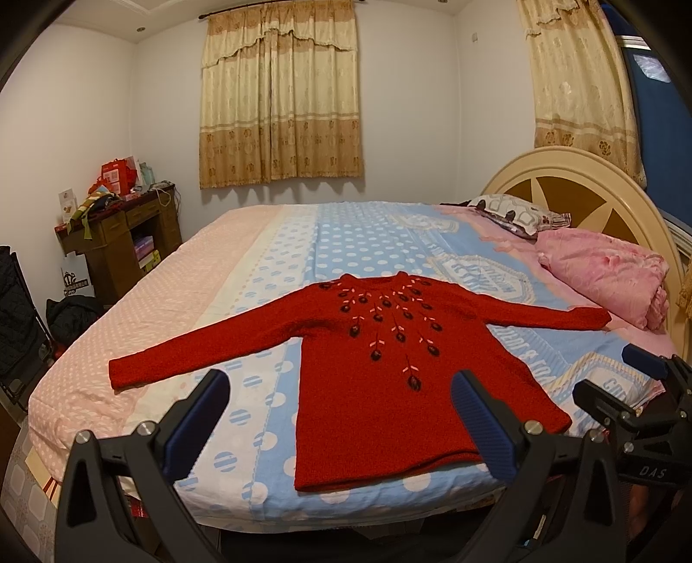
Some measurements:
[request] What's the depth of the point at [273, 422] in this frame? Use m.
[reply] About 0.31 meters
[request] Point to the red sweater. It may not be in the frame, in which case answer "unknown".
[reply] [389, 368]
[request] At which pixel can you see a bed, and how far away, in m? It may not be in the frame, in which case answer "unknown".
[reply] [346, 242], 0.91 meters
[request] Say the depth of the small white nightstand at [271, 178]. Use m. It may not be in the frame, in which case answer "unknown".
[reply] unknown
